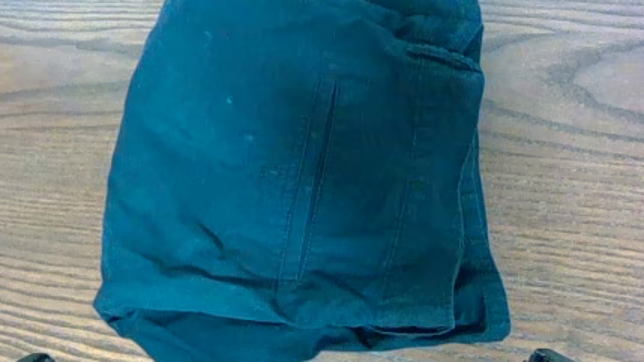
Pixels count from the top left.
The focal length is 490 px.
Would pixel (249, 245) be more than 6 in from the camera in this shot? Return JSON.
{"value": true}

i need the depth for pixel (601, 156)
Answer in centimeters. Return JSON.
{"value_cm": 33.7}

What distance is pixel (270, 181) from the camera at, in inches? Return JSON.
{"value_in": 12.7}

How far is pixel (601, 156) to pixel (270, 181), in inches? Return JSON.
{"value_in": 8.7}

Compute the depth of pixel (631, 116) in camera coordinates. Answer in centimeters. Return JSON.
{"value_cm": 34.4}

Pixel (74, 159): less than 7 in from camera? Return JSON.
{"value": false}

